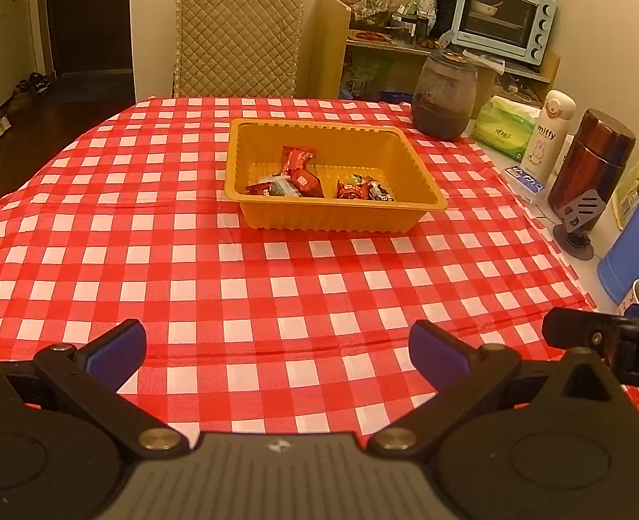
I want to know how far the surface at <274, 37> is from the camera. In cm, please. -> 120.1 centimeters
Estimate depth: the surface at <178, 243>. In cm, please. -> 46.0 centimeters
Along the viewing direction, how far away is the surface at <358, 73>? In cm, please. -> 151.9 centimeters
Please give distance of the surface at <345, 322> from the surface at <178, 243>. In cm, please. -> 21.7 centimeters
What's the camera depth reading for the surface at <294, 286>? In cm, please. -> 44.3 centimeters
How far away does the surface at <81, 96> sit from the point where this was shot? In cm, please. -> 234.6 centimeters
